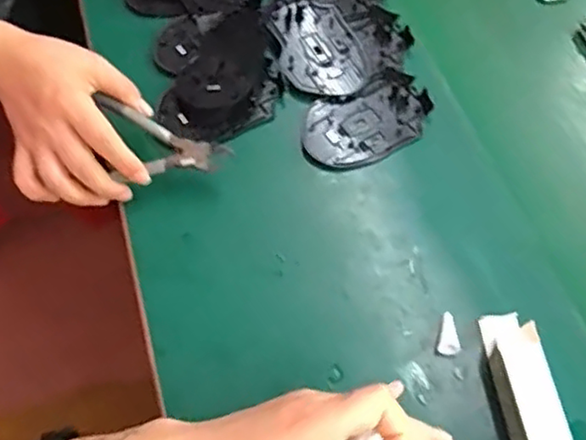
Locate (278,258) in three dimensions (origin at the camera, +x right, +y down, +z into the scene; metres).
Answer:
(-0.011, 0.028, 0.480)

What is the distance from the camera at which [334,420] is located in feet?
1.16

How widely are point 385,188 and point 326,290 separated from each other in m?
0.10

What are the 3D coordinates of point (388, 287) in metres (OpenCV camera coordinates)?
(0.069, 0.049, 0.471)

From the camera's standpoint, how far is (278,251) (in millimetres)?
483

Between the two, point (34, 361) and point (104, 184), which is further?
point (34, 361)

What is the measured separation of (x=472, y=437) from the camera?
0.43 metres

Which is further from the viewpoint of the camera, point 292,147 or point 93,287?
point 93,287

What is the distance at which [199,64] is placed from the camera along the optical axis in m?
0.55

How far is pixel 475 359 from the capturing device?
1.476ft

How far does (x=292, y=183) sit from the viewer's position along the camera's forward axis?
51.0 centimetres

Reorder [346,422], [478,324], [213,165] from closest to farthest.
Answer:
1. [346,422]
2. [478,324]
3. [213,165]

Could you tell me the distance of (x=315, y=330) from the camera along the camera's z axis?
0.45m

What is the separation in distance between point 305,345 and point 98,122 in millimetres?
217

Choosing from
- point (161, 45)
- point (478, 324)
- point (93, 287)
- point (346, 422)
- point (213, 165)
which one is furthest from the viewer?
point (93, 287)

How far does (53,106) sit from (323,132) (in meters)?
0.21

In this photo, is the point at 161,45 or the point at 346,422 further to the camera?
the point at 161,45

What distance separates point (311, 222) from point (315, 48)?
0.17 meters

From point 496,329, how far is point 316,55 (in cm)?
27.8

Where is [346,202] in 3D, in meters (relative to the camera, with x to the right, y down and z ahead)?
(0.042, -0.014, 0.505)

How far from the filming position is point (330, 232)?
1.614 feet

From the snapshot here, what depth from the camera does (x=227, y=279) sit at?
472 millimetres

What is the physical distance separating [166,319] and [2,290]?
96.7 cm
